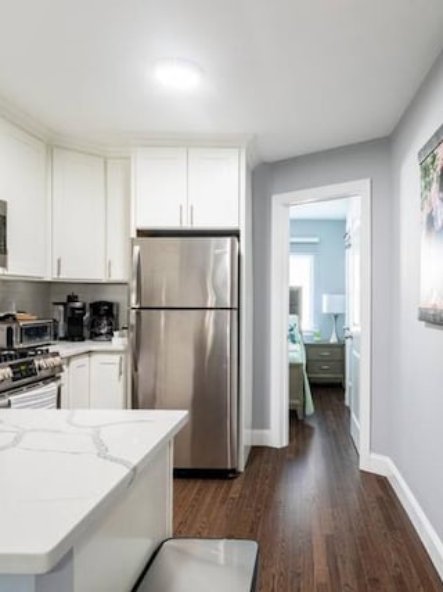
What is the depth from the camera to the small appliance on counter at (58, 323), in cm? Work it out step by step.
Edge pixels: (58, 301), (59, 340)
Physical span parallel to the image plane ≈ 31.6 cm
Span in pixels = √((59 - 58)² + (340 - 301)²) = 39 px
Focal length ≈ 470 px
Depth = focal length · physical span / span in pixels = 470 · 31.6 / 39 = 380.8 cm
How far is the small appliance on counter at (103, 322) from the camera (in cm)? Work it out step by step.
Edge pixels: (103, 300), (103, 340)
Physical span parallel to the image plane ≈ 32.5 cm
Span in pixels = 340 - 300 = 40 px
Depth = focal length · physical span / span in pixels = 470 · 32.5 / 40 = 381.9 cm
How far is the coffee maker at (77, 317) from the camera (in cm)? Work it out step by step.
Edge pixels: (76, 294), (76, 341)
Physical span parallel to the image plane ≈ 37.5 cm
Span in pixels = 341 - 294 = 47 px
Depth = focal length · physical span / span in pixels = 470 · 37.5 / 47 = 375.0 cm
